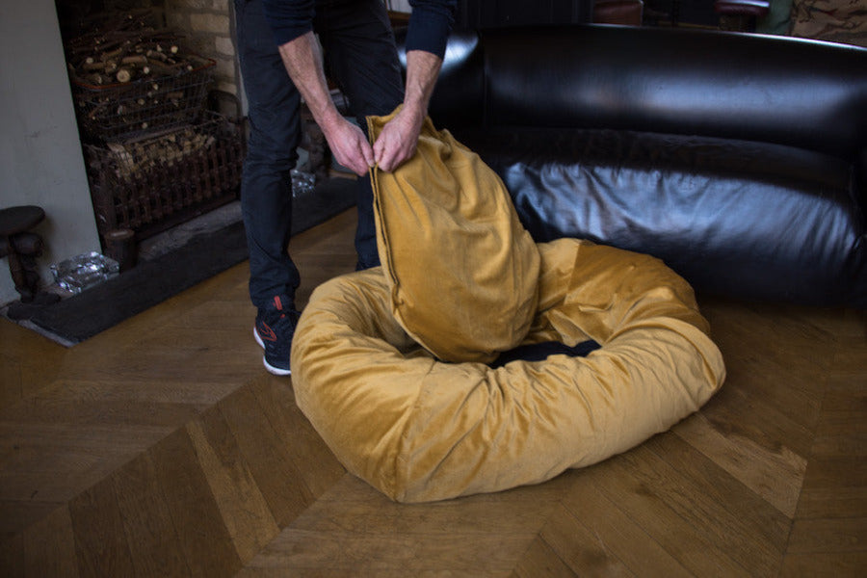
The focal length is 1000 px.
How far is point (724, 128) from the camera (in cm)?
272.9
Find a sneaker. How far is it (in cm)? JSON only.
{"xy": [276, 333], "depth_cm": 226.7}
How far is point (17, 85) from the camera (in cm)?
244.1
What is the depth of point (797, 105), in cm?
264.8
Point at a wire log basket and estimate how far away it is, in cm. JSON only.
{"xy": [166, 176], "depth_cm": 293.8}
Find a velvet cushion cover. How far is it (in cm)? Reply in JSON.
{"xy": [512, 401], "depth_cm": 188.7}
